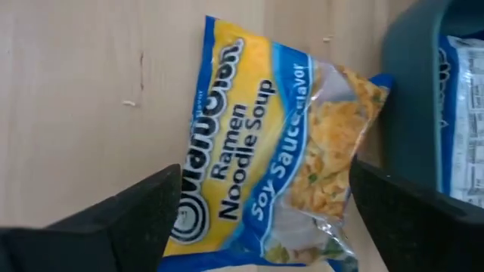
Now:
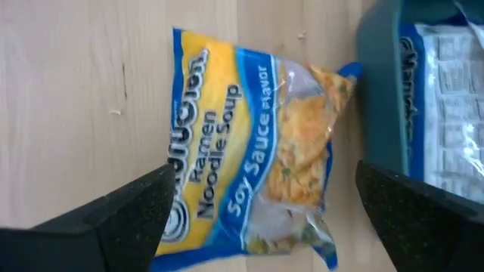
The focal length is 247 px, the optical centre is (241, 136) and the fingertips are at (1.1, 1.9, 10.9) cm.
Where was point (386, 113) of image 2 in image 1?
[416, 124]
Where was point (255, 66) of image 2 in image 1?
[291, 63]
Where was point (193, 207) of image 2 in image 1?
[215, 206]
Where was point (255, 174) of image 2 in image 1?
[280, 177]
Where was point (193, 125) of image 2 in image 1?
[221, 117]
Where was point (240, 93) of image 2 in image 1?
[274, 89]
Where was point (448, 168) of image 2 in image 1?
[476, 184]
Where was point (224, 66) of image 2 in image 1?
[259, 59]
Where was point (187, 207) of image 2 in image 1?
[207, 205]
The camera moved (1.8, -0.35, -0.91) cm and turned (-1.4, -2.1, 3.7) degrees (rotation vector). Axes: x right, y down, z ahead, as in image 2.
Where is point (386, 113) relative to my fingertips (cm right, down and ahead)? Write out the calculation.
In image 1: (416, 124)
Lens distortion: small
Without the rotation = (416, 124) rotated by (1.4, 2.1, -3.7) degrees = (429, 106)
Parallax in x = 429 − 386 = 43 px
Pixels from centre = 429 − 241 = 188 px
Depth = (focal length × move right − pixels from centre × move ahead) ÷ parallax = (247 × 1.8 − 188 × (-0.91)) ÷ 43 = (444.6 − (-171.08)) ÷ 43 = 615.68 ÷ 43 = 14.3 cm
Right of the camera = (x − centre x) × depth ÷ focal length = (386 − 241) × 14.3 ÷ 247 = 8.4 cm
Down from the camera = (y − centre y) × depth ÷ focal length = (113 − 136) × 14.3 ÷ 247 = -1.3 cm
Offset = (right, down, depth) − fingertips = (8.4, -1.3, 14.3) − (1.1, 1.9, 10.9) = (7.3, -3.2, 3.4) cm
Would the fingertips close on that exact spot? no
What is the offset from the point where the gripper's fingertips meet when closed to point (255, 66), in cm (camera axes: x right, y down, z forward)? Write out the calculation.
In image 1: (291, 63)
Lens distortion: small
Without the rotation = (291, 63) rotated by (1.4, 2.1, -3.7) degrees = (296, 52)
Parallax in x = 296 − 255 = 41 px
Pixels from centre = 296 − 241 = 55 px
Depth = (focal length × move right − pixels from centre × move ahead) ÷ parallax = (247 × 1.8 − 55 × (-0.91)) ÷ 41 = (444.6 − (-50.05)) ÷ 41 = 494.65 ÷ 41 = 12.1 cm
Right of the camera = (x − centre x) × depth ÷ focal length = (255 − 241) × 12.1 ÷ 247 = 0.7 cm
Down from the camera = (y − centre y) × depth ÷ focal length = (66 − 136) × 12.1 ÷ 247 = -3.4 cm
Offset = (right, down, depth) − fingertips = (0.7, -3.4, 12.1) − (1.1, 1.9, 10.9) = (-0.4, -5.3, 1.2) cm
Would the fingertips close on that exact spot? no
